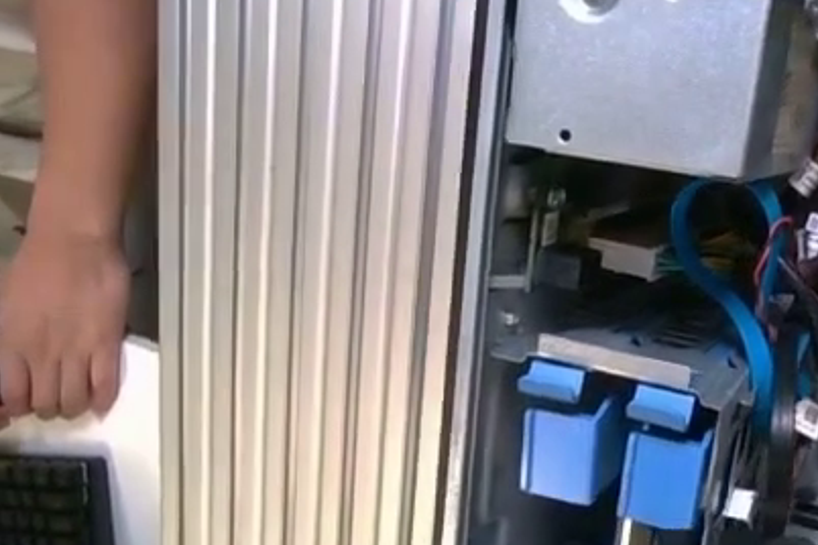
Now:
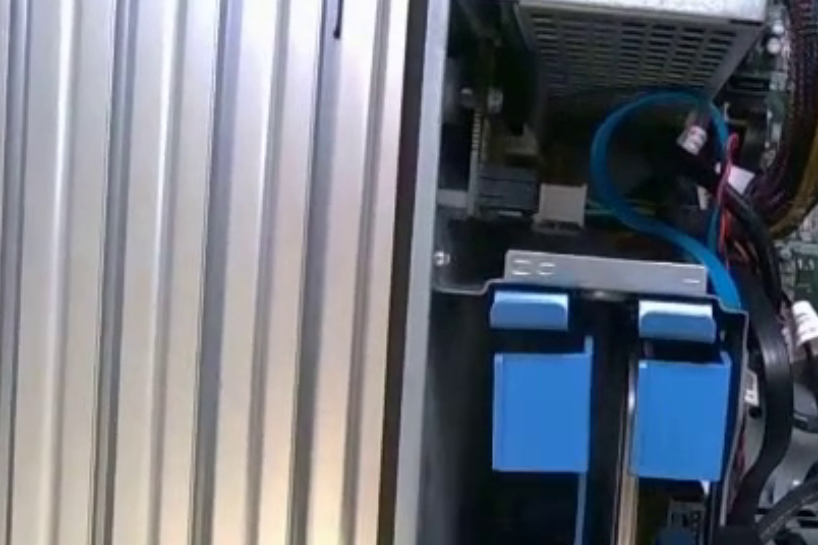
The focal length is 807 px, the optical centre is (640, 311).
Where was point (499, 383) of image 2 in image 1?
[528, 430]
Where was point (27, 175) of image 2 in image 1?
[304, 158]
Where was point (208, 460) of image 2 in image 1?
[414, 388]
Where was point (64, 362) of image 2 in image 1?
[324, 301]
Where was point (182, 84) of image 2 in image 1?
[406, 91]
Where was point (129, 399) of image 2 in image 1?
[364, 334]
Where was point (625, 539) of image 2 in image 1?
out of view
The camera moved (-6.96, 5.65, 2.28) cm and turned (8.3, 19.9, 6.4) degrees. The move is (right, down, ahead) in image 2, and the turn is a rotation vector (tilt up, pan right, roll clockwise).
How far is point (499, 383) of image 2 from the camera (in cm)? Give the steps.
Match in image 1: (528, 430)
Lens distortion: small
Without the rotation = (528, 430) rotated by (-8.3, -19.9, -6.4) degrees = (229, 607)
Parallax in x = 229 − 499 = -270 px
Pixels from centre = 229 − 640 = -411 px
Depth = (focal length × move right − pixels from centre × move ahead) / parallax = (807 × (-6.96) − (-411) × 2.28) / (-270) = (-5616.72 − (-937.08)) / (-270) = -4679.64 / (-270) = 17.3 cm
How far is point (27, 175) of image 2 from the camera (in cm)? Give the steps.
Match in image 1: (304, 158)
Lens distortion: too large to triangulate
Estimated depth ≈ 31.2 cm
